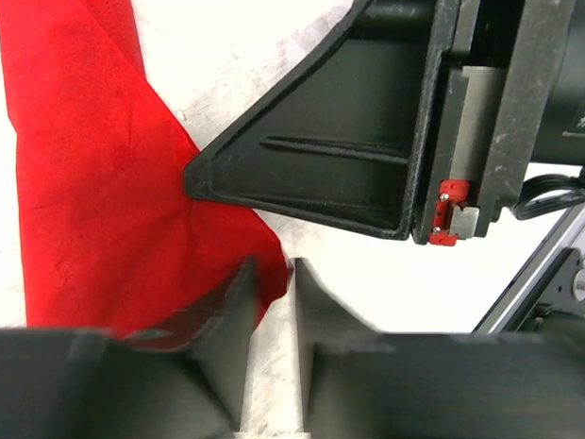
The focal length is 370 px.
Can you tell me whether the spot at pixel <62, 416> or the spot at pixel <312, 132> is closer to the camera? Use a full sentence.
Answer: The nearer to the camera, of the spot at pixel <62, 416> and the spot at pixel <312, 132>, is the spot at pixel <62, 416>.
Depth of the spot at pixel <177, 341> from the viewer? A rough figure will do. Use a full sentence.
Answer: Relative to the camera, the spot at pixel <177, 341> sits at a depth of 0.07 m.
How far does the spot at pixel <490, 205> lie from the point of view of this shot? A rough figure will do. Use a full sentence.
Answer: The distance from the camera to the spot at pixel <490, 205> is 0.10 m.
